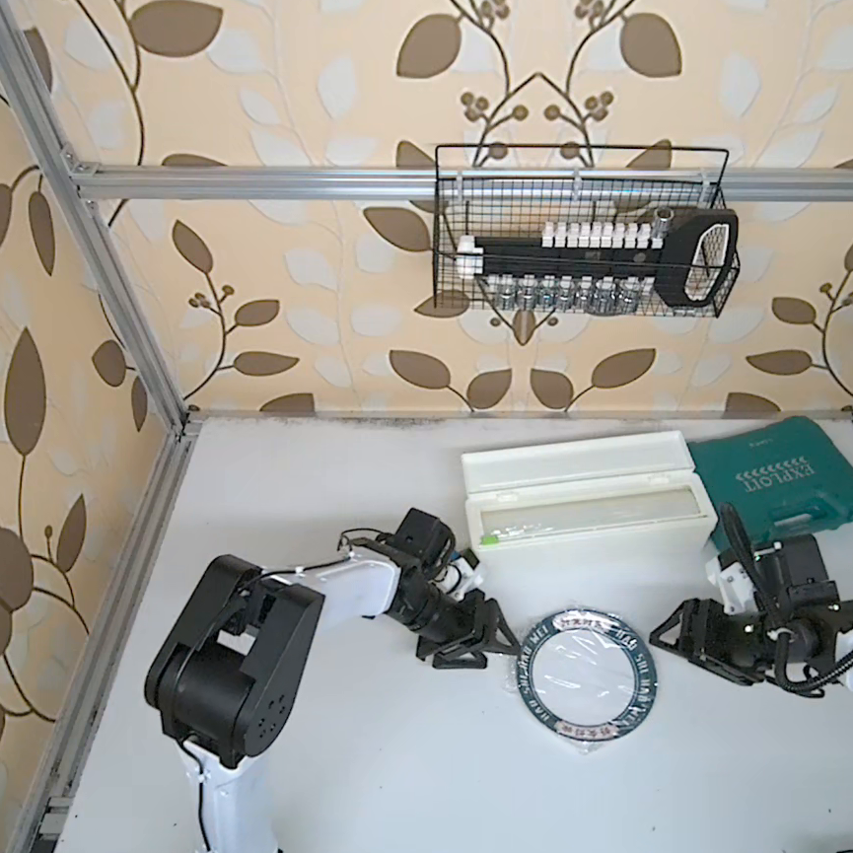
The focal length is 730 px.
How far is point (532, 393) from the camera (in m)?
1.24
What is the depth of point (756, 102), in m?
0.87
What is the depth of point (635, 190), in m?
0.92
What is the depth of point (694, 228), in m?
0.82
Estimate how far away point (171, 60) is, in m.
0.84
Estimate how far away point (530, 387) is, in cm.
123.2
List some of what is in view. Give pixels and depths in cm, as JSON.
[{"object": "black socket set holder", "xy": [688, 257], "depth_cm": 85.5}]
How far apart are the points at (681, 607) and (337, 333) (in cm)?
66.8
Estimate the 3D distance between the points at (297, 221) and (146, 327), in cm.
32.1
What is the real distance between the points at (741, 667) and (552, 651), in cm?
24.8
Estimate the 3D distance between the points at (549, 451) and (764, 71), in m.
0.53
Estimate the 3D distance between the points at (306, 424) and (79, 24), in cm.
60.7
